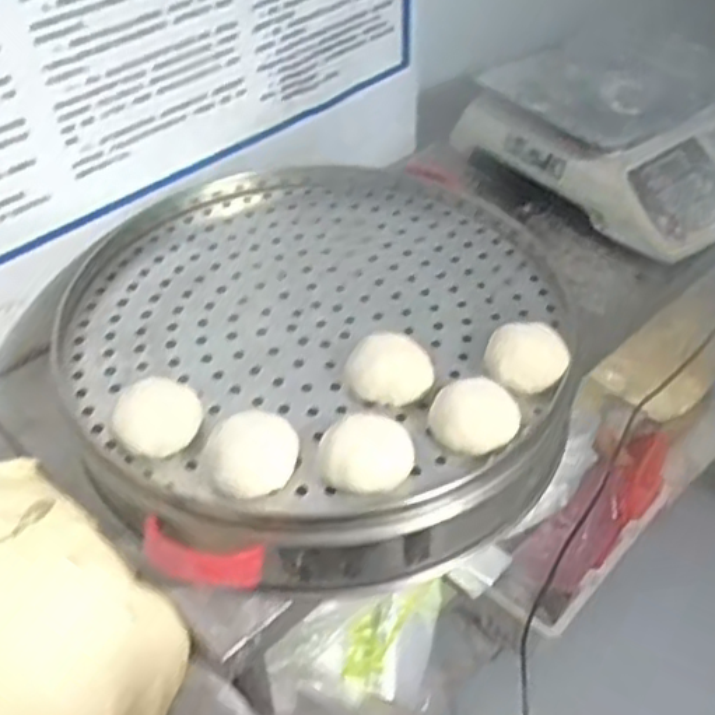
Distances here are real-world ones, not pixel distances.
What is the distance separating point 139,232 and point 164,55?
7.45 inches

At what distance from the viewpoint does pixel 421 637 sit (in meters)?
1.02

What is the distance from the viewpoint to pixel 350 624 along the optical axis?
97.7 cm

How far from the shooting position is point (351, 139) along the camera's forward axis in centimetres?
106.1

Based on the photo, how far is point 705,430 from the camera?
4.964ft

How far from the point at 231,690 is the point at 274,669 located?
214mm

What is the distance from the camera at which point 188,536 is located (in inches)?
25.96

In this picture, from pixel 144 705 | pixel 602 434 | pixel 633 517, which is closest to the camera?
pixel 144 705

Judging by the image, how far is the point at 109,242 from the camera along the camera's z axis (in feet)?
3.02

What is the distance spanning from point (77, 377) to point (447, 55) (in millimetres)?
1187

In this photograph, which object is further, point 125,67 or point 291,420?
point 125,67

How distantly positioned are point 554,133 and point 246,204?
379mm

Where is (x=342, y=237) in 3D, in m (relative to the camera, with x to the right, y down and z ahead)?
(-0.016, -0.129, 0.924)

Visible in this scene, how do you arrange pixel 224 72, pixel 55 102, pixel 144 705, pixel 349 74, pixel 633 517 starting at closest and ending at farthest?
pixel 144 705
pixel 55 102
pixel 224 72
pixel 349 74
pixel 633 517

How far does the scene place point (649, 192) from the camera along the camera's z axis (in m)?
1.01

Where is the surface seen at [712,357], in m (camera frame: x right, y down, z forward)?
(0.565, 0.000, 1.344)

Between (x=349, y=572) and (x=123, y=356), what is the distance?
11.34 inches

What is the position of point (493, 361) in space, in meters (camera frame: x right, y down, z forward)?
(0.117, 0.004, 0.737)

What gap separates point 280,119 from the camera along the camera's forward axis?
38.32 inches

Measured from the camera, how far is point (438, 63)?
5.628 ft

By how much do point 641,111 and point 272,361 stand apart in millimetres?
589

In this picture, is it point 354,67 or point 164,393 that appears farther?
point 354,67
